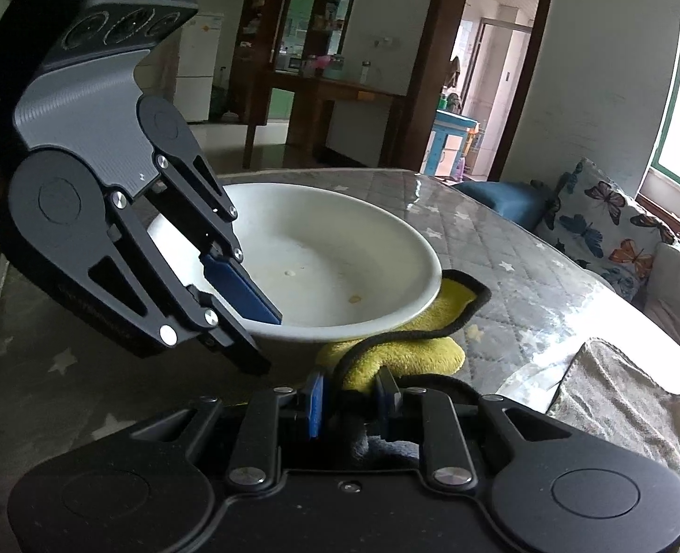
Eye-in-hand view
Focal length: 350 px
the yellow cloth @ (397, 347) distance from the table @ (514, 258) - 0.347 m
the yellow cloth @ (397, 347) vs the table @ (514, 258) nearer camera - the yellow cloth
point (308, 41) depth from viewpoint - 2.892 m
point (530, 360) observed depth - 0.257 m
